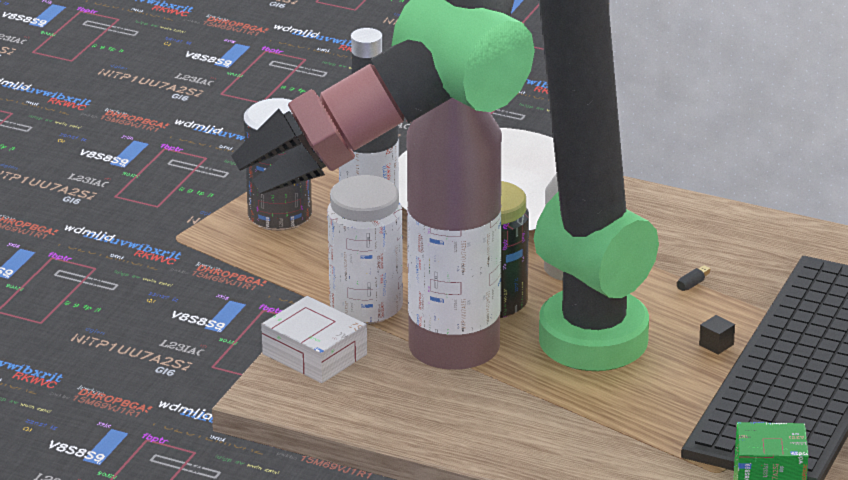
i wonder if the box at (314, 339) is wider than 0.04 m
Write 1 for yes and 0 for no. 1
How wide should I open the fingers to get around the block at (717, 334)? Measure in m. Approx. 0.04 m.
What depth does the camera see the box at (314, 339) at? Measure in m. Approx. 2.95 m.
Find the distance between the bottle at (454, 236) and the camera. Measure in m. Approx. 2.89 m.
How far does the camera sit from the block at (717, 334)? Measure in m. Approx. 2.98 m.
